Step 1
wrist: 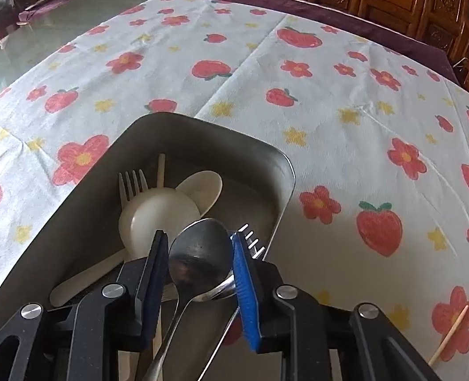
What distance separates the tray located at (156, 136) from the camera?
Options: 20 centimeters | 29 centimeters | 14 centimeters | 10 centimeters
20 centimeters
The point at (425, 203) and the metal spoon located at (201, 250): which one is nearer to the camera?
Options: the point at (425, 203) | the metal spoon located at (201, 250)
the metal spoon located at (201, 250)
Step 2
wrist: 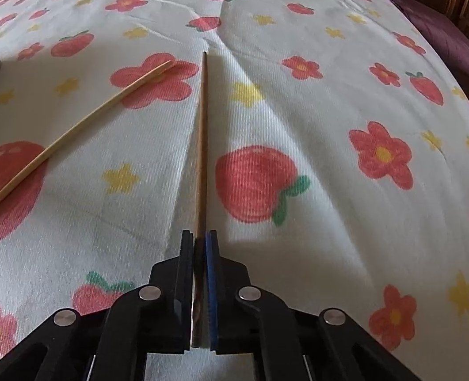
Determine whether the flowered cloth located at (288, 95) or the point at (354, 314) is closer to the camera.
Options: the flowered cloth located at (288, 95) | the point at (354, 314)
the point at (354, 314)
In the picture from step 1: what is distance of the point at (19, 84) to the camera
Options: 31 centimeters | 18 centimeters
31 centimeters
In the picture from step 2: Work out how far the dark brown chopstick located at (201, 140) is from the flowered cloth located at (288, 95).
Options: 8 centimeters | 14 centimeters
8 centimeters
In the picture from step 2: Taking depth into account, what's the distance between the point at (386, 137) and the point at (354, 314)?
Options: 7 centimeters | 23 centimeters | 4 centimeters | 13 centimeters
13 centimeters
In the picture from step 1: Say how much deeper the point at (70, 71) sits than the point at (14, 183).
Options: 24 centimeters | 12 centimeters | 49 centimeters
12 centimeters
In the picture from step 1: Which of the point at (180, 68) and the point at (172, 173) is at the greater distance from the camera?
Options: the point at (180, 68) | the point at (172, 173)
the point at (180, 68)
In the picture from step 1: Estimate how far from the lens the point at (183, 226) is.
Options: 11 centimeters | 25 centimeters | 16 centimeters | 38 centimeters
16 centimeters
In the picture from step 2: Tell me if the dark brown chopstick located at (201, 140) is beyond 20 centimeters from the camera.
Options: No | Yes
No
